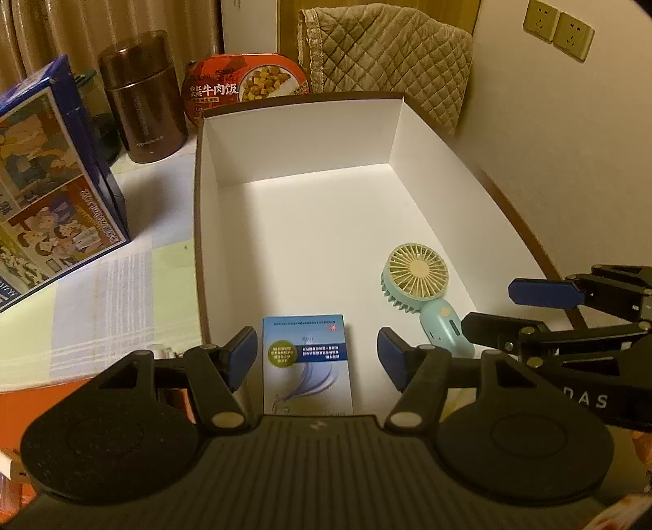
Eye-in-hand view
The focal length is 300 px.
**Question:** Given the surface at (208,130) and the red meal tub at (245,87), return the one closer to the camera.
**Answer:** The surface at (208,130), I think.

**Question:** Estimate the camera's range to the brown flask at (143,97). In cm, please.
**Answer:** Roughly 33.1 cm.

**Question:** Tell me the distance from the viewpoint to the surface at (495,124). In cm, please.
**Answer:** I'd say 62.5 cm.

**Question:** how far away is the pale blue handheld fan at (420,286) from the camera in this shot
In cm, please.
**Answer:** I'd estimate 26.5 cm.

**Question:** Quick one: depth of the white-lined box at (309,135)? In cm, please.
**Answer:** 34.4 cm, roughly.

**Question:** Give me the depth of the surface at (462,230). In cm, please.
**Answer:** 28.9 cm from the camera.

